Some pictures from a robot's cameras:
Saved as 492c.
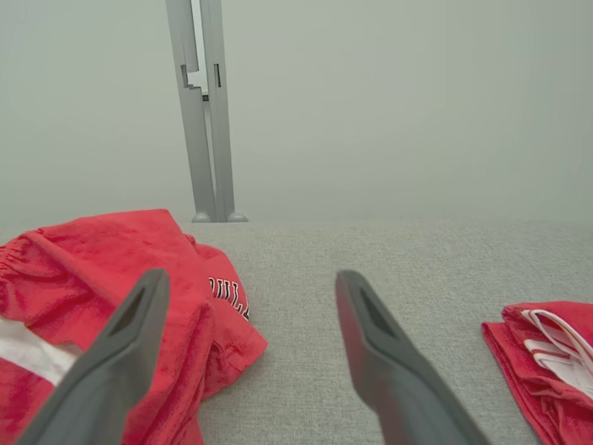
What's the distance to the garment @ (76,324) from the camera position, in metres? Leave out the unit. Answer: 0.197
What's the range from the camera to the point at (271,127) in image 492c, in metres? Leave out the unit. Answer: 0.713
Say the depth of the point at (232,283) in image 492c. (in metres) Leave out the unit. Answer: 0.286
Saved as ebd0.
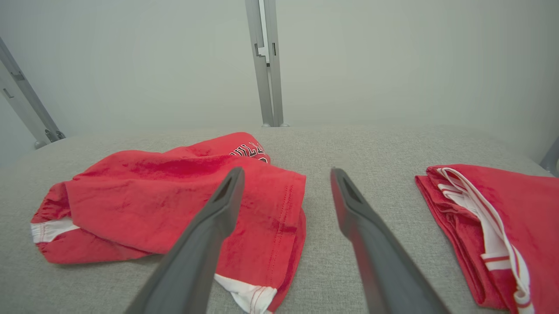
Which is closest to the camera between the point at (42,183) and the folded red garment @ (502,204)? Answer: folded red garment @ (502,204)
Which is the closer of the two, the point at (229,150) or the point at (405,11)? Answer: point at (229,150)
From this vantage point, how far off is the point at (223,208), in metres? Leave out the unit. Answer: 0.083
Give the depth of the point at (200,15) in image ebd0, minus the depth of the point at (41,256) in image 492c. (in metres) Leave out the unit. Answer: 0.423
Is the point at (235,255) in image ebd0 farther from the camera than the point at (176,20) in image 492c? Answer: no
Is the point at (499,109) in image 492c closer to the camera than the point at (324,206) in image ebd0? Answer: no
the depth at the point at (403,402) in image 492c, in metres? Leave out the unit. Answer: 0.074
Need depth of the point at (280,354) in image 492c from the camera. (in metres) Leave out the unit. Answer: 0.280
